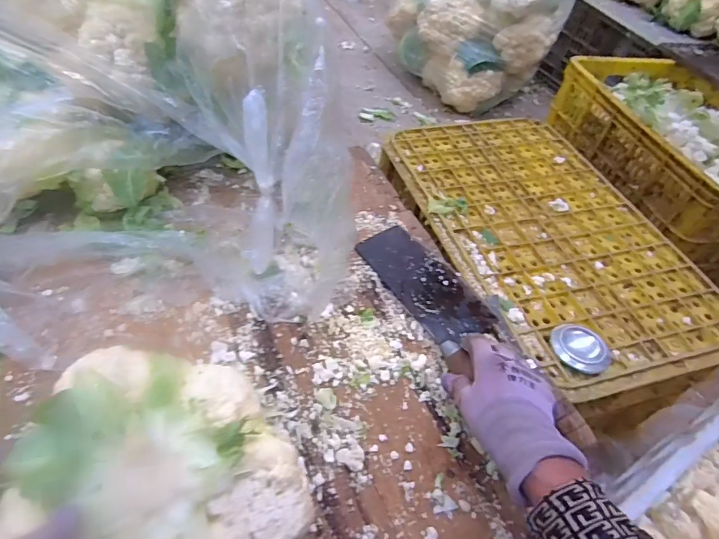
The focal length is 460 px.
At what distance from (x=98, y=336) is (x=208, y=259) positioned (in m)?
0.14

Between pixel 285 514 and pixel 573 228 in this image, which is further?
pixel 573 228

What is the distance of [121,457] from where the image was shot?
0.28m

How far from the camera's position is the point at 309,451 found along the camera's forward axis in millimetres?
431

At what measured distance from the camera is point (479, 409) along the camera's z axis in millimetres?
402

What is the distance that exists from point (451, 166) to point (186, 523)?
0.64 meters

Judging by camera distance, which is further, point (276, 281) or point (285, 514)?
point (276, 281)

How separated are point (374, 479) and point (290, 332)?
170mm

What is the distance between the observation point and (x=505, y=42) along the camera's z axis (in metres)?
1.33

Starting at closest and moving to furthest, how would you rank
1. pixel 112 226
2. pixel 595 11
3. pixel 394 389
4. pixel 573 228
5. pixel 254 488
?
1. pixel 254 488
2. pixel 394 389
3. pixel 112 226
4. pixel 573 228
5. pixel 595 11

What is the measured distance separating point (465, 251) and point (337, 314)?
0.698ft

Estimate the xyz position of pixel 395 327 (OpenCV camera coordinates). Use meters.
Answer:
(0.039, 0.066, 0.528)

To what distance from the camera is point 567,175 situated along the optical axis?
31.49 inches

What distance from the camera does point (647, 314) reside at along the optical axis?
0.62 metres

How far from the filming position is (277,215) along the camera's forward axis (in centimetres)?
48.9

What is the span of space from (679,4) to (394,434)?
63.80 inches

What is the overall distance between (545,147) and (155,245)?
2.258 ft

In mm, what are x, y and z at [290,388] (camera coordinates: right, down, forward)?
(-71, 120, 466)

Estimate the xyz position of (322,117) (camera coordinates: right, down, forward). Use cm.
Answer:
(-3.5, -14.3, 42.5)

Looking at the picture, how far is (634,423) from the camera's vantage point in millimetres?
716

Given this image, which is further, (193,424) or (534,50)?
(534,50)

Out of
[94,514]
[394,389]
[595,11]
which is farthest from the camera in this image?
[595,11]

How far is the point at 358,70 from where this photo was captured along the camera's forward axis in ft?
5.21
